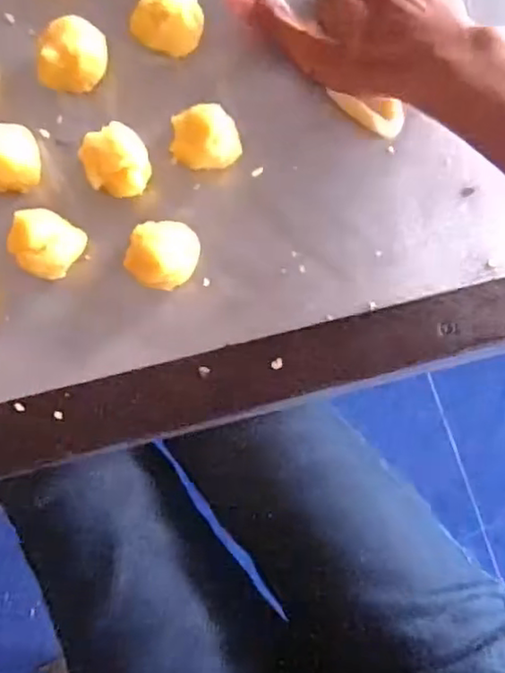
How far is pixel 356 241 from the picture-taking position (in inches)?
14.02

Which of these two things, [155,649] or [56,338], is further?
[155,649]

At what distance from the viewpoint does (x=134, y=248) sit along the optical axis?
334 mm

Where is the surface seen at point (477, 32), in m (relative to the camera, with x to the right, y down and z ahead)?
(0.112, -0.149, 0.318)

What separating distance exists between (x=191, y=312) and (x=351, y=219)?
0.104 metres

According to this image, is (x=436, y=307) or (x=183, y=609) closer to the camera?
(x=436, y=307)

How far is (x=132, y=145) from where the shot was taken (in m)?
0.336

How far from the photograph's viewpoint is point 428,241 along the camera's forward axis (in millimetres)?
355

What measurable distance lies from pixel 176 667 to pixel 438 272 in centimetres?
30.8

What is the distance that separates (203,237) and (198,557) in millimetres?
230

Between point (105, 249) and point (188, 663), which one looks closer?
point (105, 249)

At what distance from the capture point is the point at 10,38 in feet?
1.207

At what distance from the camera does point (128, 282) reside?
34.6 cm

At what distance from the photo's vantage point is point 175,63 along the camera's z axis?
37.1 cm

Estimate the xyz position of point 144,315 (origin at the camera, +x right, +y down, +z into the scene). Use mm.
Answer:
(-56, -10, 342)

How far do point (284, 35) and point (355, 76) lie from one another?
0.044 m

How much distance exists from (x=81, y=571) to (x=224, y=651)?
0.372ft

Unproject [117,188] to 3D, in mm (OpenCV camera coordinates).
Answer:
(-69, -76, 342)

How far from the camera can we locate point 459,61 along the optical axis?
318 millimetres

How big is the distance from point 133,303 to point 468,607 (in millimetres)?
302

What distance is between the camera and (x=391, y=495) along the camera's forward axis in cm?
46.2
